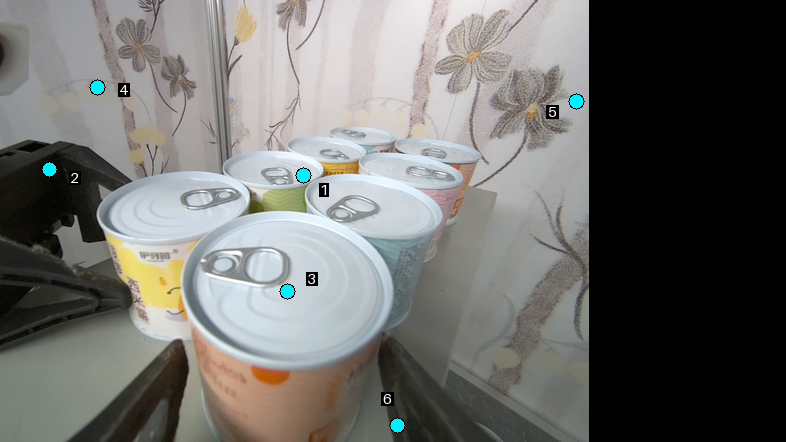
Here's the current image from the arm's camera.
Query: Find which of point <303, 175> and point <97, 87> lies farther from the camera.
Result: point <97, 87>
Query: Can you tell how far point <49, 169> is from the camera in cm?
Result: 14.8 centimetres
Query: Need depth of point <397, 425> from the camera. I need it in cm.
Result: 8.5 centimetres
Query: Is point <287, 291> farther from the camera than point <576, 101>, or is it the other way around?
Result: point <576, 101>
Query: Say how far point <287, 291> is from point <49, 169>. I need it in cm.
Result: 17.3 centimetres
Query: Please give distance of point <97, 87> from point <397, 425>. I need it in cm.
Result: 72.8 centimetres
